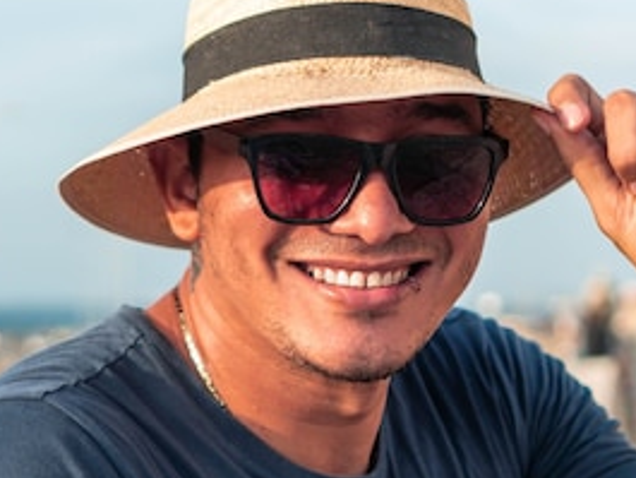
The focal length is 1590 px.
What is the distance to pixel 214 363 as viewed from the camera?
2.49 metres

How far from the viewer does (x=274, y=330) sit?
2491 millimetres

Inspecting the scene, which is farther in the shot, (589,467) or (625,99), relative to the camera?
(589,467)

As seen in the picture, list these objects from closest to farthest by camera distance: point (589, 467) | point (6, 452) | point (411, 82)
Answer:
point (6, 452) < point (411, 82) < point (589, 467)

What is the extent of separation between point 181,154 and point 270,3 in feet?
1.08

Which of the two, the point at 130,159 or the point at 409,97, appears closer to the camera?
the point at 409,97

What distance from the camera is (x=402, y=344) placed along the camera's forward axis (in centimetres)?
250

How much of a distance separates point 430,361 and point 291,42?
69cm

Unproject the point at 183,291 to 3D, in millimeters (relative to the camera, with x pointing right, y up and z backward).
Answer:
(-225, -88, -2656)

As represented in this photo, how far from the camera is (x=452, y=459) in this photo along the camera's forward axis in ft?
8.87

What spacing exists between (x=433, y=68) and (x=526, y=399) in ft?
2.27

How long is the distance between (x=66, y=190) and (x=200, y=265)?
1.51 ft

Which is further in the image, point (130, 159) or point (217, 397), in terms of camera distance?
point (130, 159)

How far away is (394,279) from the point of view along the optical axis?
2.51 meters

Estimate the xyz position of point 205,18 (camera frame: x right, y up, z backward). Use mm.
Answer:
(-186, 364, -2606)

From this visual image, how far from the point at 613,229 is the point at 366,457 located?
534 mm

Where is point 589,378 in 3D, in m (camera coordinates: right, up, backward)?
(1.70, -0.87, -10.17)

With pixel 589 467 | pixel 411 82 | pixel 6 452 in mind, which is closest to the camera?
pixel 6 452

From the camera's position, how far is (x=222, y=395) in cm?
246

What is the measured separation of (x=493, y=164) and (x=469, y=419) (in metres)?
0.48

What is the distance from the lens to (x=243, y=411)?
246 centimetres

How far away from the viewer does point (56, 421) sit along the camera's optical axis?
208cm

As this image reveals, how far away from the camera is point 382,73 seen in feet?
7.94
